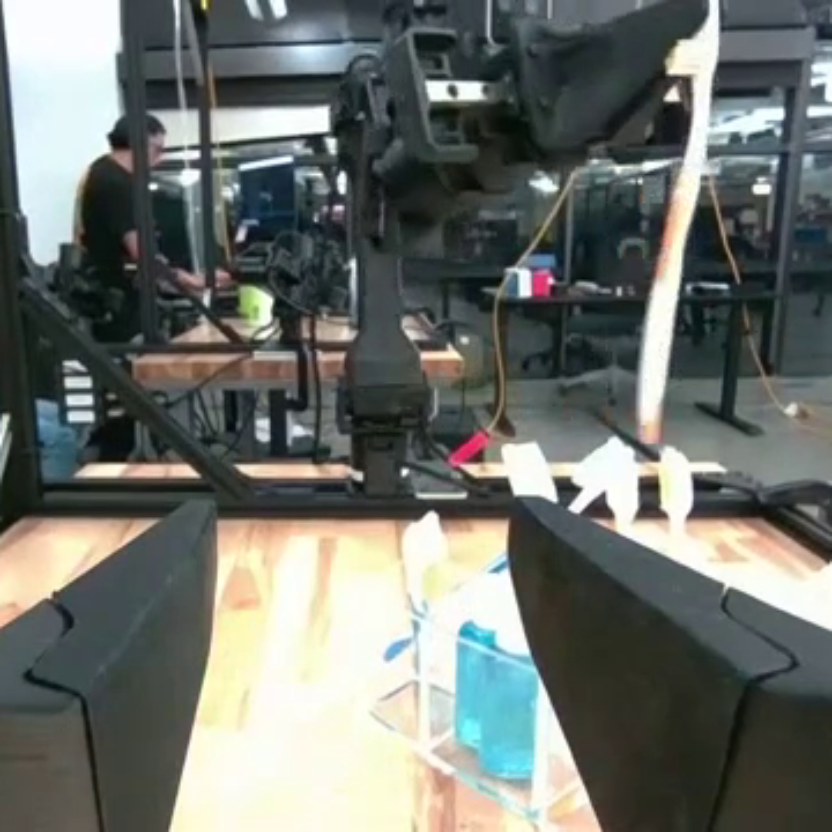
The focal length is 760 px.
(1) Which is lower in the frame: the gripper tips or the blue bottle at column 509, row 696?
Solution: The blue bottle at column 509, row 696
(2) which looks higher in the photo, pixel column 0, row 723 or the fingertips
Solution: The fingertips
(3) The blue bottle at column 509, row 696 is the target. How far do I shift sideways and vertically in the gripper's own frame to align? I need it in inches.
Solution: Right by 3.5 inches, down by 8.1 inches
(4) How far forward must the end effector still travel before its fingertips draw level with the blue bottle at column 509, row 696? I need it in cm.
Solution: Approximately 20.3 centimetres
